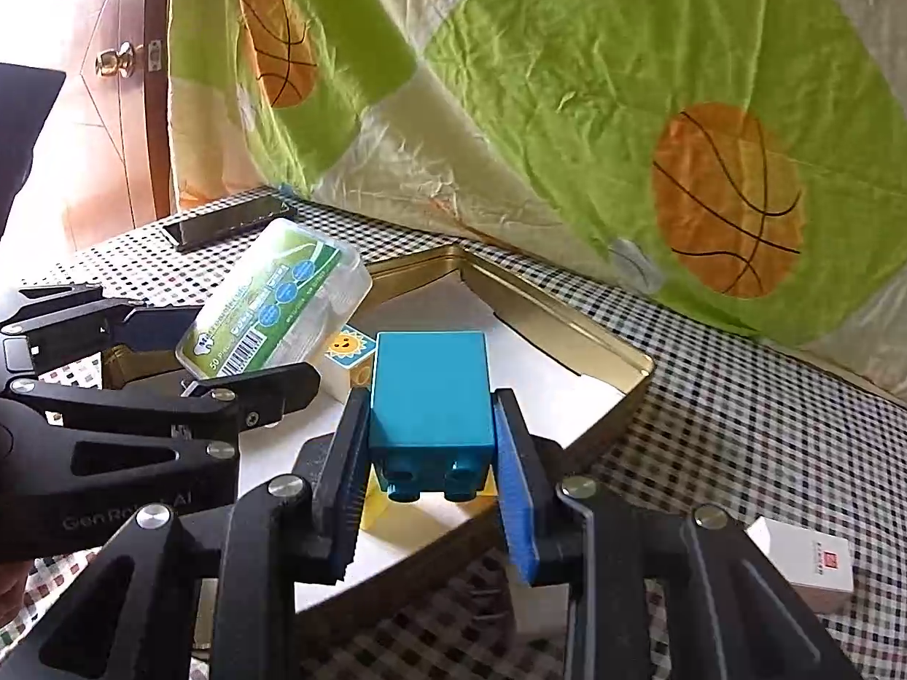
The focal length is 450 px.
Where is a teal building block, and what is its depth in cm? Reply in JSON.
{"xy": [432, 429], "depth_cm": 10.5}
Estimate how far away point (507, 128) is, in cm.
39.4
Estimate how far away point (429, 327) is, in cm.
32.7
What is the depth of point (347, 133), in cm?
48.0
